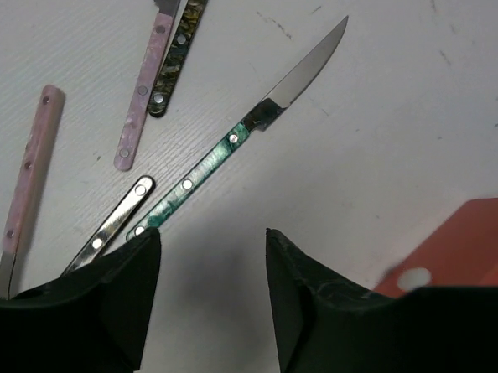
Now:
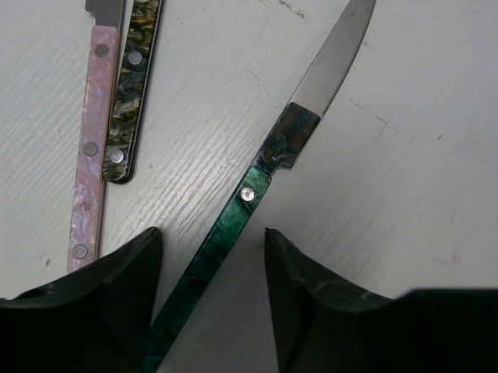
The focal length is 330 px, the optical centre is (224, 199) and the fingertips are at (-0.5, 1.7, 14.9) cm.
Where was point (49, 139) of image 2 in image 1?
[113, 78]
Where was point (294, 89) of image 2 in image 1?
[276, 84]
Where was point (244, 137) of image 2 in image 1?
[239, 105]
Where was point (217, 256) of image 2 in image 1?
[207, 172]
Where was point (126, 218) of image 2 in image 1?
[155, 140]
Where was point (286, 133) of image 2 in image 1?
[264, 110]
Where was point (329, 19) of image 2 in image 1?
[306, 44]
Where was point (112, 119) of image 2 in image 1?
[160, 75]
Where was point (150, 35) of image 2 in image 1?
[193, 27]
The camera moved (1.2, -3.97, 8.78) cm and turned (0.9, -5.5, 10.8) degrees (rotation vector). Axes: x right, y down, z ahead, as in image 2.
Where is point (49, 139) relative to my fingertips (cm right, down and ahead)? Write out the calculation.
Match in image 1: (113, 78)
Lens distortion: small
Corrected for the turn = (113, 78) rotated by (-0.9, 5.5, -10.8) degrees = (128, 106)
Shift in x = 128 - 49 = 79 px
Pixels from centre = 128 - 224 = -96 px
Depth = (focal length · move right - pixels from centre · move ahead) / shift = (330 · 1.2 - (-96) · 8.78) / 79 = (396 - (-842.88)) / 79 = 1238.88 / 79 = 15.7 cm
Right of the camera = (x - centre x) · depth / focal length = (49 - 224) · 15.7 / 330 = -8.3 cm
Down from the camera = (y - centre y) · depth / focal length = (139 - 199) · 15.7 / 330 = -2.9 cm
Offset = (right, down, depth) - fingertips = (-8.3, -2.9, 15.7) - (-0.5, 1.7, 14.9) = (-7.8, -4.6, 0.8) cm
Would closing now pinch that exact spot? no
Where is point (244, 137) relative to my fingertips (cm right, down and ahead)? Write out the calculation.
Match in image 1: (239, 105)
Lens distortion: small
Corrected for the turn = (239, 105) rotated by (-0.9, 5.5, -10.8) degrees = (253, 106)
Shift in y = 106 - 137 = -31 px
Pixels from centre = 106 - 199 = -93 px
Depth = (focal length · move down - pixels from centre · move ahead) / shift = (330 · (-3.97) - (-93) · 8.78) / (-31) = (-1310.1 - (-816.54)) / (-31) = -493.56 / (-31) = 15.9 cm
Right of the camera = (x - centre x) · depth / focal length = (244 - 224) · 15.9 / 330 = 1.0 cm
Down from the camera = (y - centre y) · depth / focal length = (137 - 199) · 15.9 / 330 = -3.0 cm
Offset = (right, down, depth) - fingertips = (1.0, -3.0, 15.9) - (-0.5, 1.7, 14.9) = (1.5, -4.7, 1.0) cm
Would closing now pinch that exact spot? no
